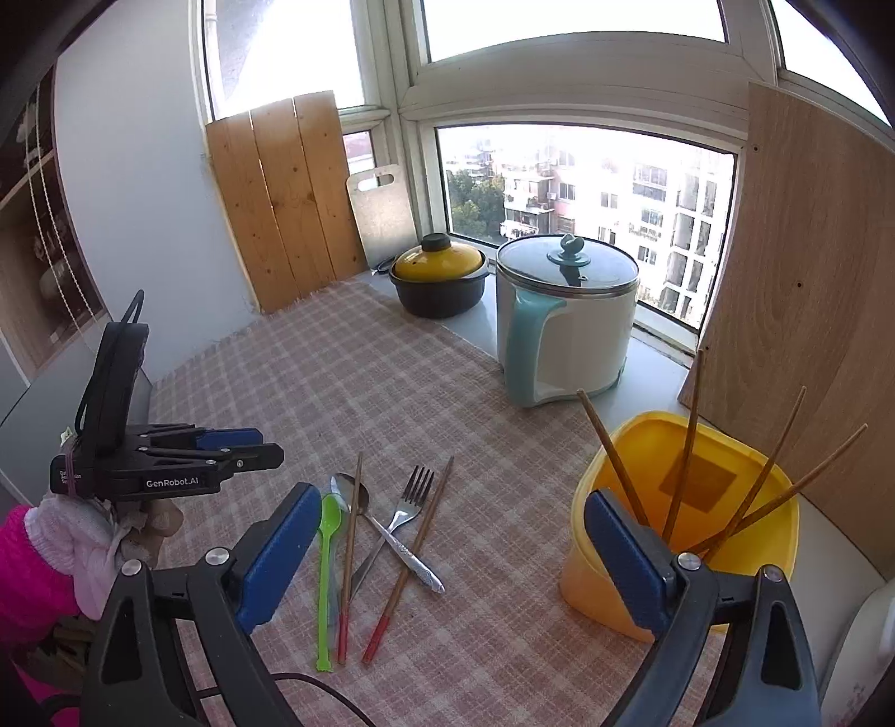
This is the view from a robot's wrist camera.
need width of the small yellow-lidded pot at column 439, row 278
Reply in plain English. -> The small yellow-lidded pot at column 439, row 278 measures 15.5cm across.
What's the length of the vector from the yellow plastic container at column 725, row 468 to the green plastic spoon at column 330, row 518? Reply in plain English. -> Measured point to point, the yellow plastic container at column 725, row 468 and the green plastic spoon at column 330, row 518 are 33.7cm apart.
the depth at the small yellow-lidded pot at column 439, row 278? Reply in plain English. -> In camera coordinates, the small yellow-lidded pot at column 439, row 278 has a depth of 50.5cm.
closer one? the yellow plastic container / the fork
Reply in plain English. -> Between the fork and the yellow plastic container, the nearer to the camera turns out to be the yellow plastic container.
Could you estimate how far the metal spoon at column 411, row 561 is from the camera? Reply in plain English. -> The depth of the metal spoon at column 411, row 561 is 26.7cm.
